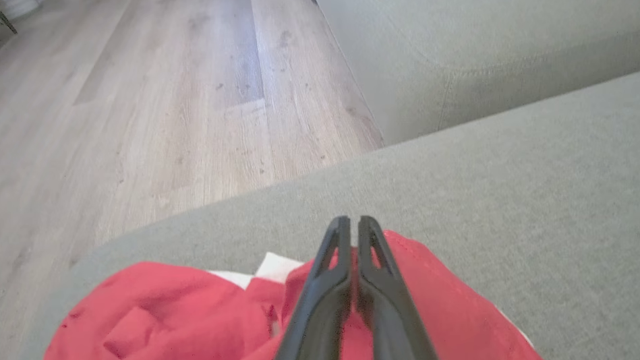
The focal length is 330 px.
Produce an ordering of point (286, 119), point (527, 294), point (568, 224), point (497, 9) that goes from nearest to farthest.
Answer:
point (527, 294), point (568, 224), point (497, 9), point (286, 119)

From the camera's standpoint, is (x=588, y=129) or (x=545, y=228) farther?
(x=588, y=129)

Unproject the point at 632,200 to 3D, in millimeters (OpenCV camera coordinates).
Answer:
(214, 13, 200)

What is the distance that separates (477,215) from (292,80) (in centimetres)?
98.5

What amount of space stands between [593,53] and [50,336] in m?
0.662

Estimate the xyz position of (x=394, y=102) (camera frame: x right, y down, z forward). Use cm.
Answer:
(12.2, -12.7, 54.0)

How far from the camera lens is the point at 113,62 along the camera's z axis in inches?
59.37

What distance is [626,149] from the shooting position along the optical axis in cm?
23.3

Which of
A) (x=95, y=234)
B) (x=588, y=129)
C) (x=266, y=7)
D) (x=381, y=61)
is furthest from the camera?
(x=266, y=7)

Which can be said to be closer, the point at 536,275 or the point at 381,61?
the point at 536,275

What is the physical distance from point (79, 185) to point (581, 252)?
115.6 cm

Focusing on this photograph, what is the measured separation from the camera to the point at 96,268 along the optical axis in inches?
11.18

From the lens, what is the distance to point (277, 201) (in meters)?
0.290

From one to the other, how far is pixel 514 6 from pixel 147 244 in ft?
1.800

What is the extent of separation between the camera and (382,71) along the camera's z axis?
1.868 feet

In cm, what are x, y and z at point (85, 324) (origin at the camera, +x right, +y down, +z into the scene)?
(-13.8, 8.6, 19.9)

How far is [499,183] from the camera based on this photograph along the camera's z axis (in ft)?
0.791

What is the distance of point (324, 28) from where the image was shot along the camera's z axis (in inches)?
52.36

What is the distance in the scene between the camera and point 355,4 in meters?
0.694

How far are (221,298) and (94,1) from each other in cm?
270.1

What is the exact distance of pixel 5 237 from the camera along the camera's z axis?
0.904 meters

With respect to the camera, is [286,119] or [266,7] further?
[266,7]

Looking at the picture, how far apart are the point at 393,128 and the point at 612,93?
318mm
